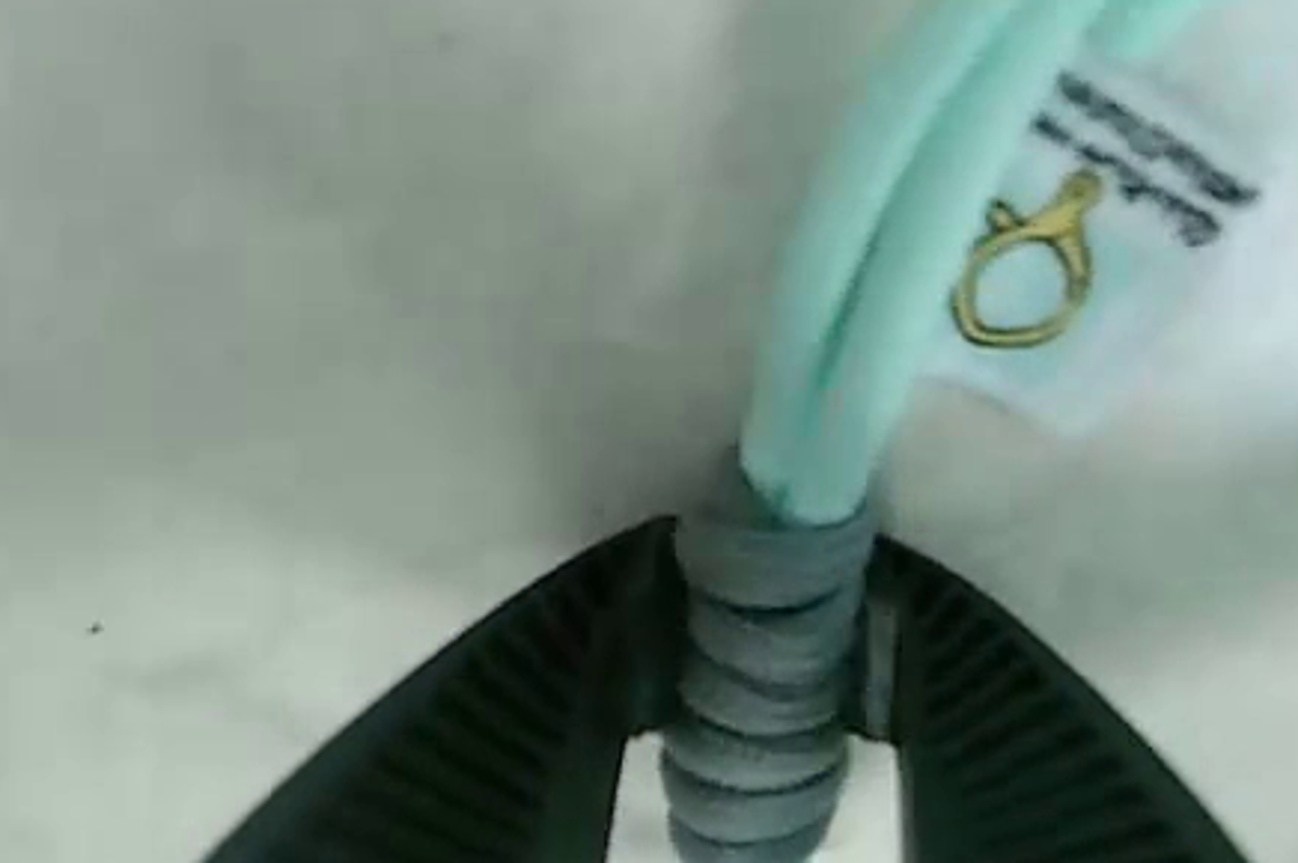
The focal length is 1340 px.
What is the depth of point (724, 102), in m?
0.112
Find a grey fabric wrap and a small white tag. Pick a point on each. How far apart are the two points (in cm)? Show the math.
Grey fabric wrap: pixel (754, 760), depth ≈ 12.1 cm
Small white tag: pixel (1117, 206), depth ≈ 12.0 cm
Difference across the image ≈ 6.0 cm
Depth difference = 12.1 - 12.0 = 0.1 cm
Straight-line distance = sqrt(difference across the image^2 + depth difference^2) = sqrt(6.0^2 + 0.1^2) = 6.0 cm
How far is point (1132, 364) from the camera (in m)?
0.126
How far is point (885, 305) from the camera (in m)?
0.116
